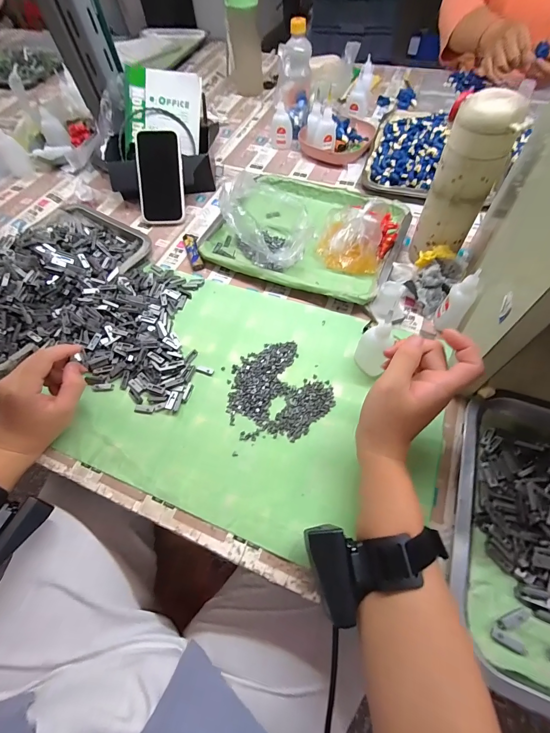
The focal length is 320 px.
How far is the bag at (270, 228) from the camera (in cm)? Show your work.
Edge pixels: (219, 200), (307, 242)
Physical span ~ 14.9 cm
Span in the image = sqrt((307 - 219)**2 + (242 - 200)**2) = 98 px
Depth = focal length * physical span / span in the image = 320 * 14.9 / 98 = 48.7 cm
